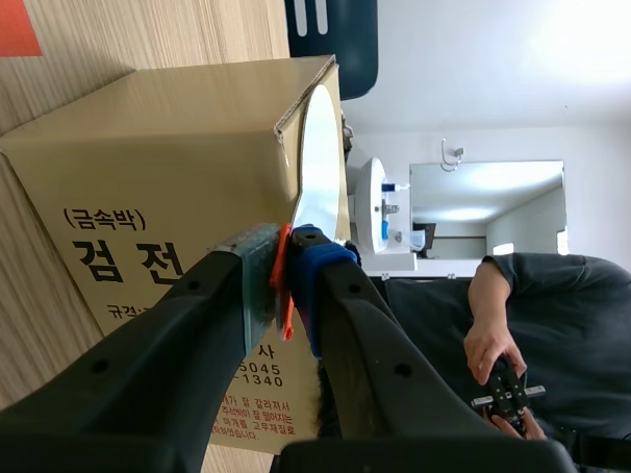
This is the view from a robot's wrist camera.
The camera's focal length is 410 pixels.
How far off is point 548,49 from whoever took this picture?
A: 1.63 meters B: 2.42 meters

A: 1.63 meters

Check the photo: how much farther is point 382,80 than point 143,239?
A: 1.80 meters B: 4.69 meters C: 2.91 meters

A: 1.80 meters

How far is point 313,34 from me, looking through this camera?
A: 1.04 meters B: 0.64 meters

A: 1.04 meters

Going by depth from the camera, is point 550,207 the nearer one relative to point 187,244?
A: No B: Yes

A: No

Estimate depth: point 355,147.
A: 1.67 meters B: 2.51 meters

B: 2.51 meters

